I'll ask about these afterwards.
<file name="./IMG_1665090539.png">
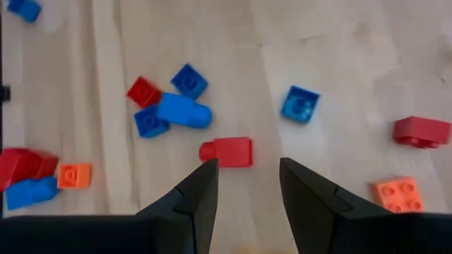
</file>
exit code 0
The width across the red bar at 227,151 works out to 3.1 cm.
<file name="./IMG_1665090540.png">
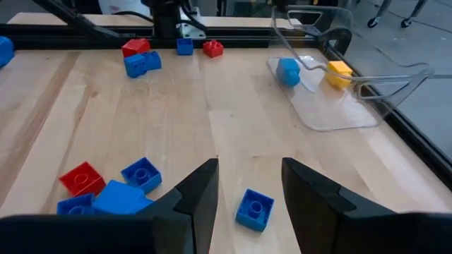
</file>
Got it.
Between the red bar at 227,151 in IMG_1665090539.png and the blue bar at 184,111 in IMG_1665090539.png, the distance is 6.7 cm.
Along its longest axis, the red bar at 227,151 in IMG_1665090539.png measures 5.8 cm.
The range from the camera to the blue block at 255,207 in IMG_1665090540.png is 24.6 cm.
